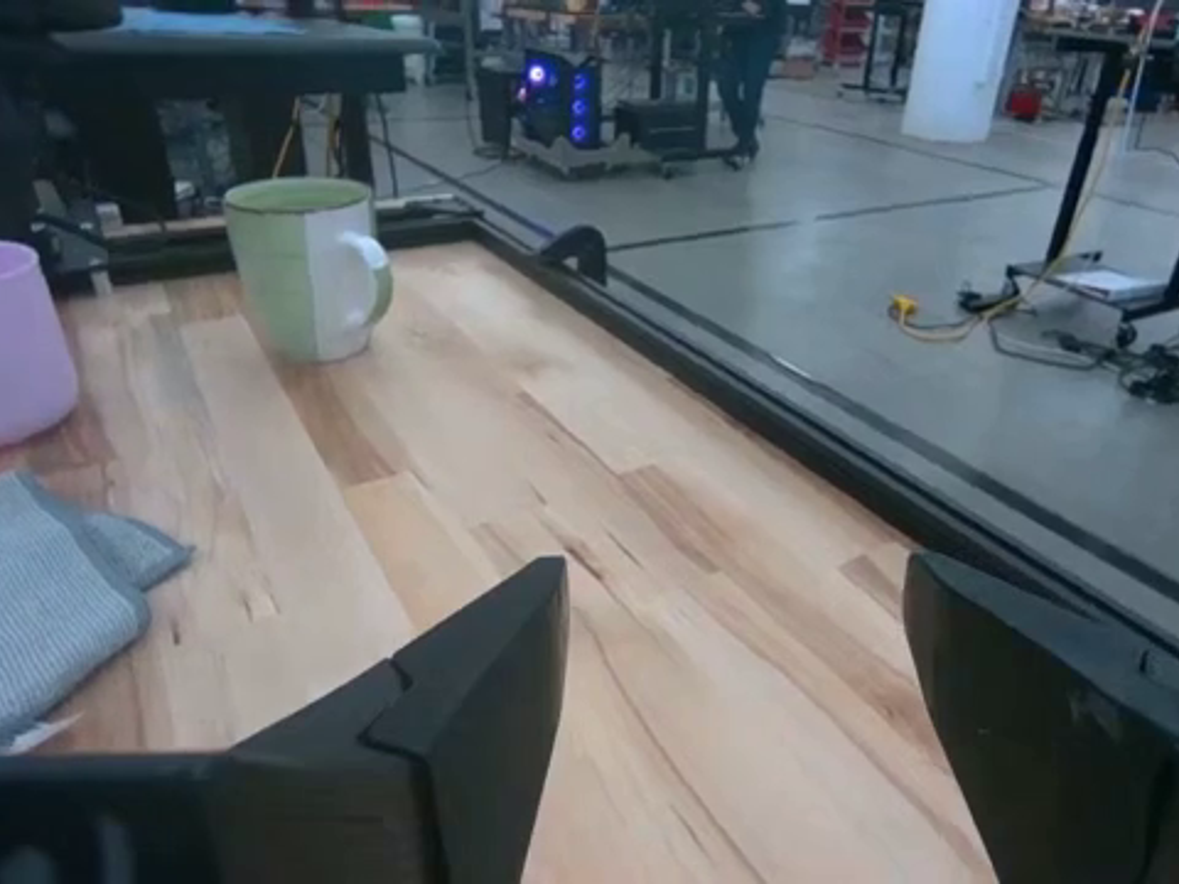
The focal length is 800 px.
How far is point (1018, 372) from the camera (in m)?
2.68
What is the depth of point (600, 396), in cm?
51.2
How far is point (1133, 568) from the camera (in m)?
1.78
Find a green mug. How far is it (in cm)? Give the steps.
Pixel: (313, 266)
Edges: (290, 177), (334, 358)
Apparent size = √((334 - 290)² + (358 - 177)²) = 186 px
True size ≈ 12.0 cm
Depth = focal length · true size / apparent size = 800 · 12.0 / 186 = 51.6 cm
